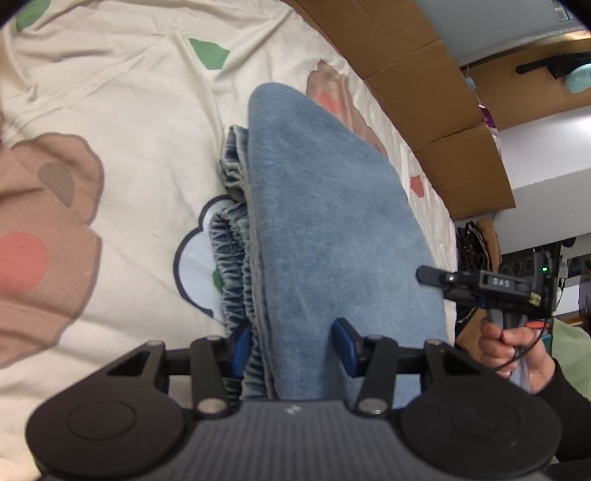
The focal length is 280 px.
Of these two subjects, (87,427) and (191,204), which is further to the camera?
(191,204)

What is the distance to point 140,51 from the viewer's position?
0.15 m

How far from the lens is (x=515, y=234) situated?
0.60 meters

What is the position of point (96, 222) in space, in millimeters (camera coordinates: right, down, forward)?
(-107, -22, 122)

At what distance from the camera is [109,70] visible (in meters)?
0.13

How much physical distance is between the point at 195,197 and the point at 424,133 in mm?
568

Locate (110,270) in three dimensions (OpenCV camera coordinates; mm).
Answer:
(-97, 5, 124)

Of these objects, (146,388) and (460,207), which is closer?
(146,388)

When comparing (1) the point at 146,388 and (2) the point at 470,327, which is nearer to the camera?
(1) the point at 146,388

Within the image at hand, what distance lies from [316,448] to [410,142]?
25.95 inches

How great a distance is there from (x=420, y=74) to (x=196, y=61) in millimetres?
493

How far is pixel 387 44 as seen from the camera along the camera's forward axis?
421 mm

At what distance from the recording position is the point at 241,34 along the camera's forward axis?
0.739 ft

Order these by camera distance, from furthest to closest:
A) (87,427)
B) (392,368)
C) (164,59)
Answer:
1. (164,59)
2. (392,368)
3. (87,427)

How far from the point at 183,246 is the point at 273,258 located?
2.52 inches

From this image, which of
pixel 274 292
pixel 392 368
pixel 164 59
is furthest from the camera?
pixel 164 59

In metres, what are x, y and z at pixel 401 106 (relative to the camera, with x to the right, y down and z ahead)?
(0.244, -0.345, 0.509)

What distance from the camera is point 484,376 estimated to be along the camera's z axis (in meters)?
0.06

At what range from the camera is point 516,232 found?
597 millimetres

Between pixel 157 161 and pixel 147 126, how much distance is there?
0.03 m

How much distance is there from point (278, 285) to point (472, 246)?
24.08 inches

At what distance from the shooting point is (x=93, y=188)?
0.12m

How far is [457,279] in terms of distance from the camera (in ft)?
0.85
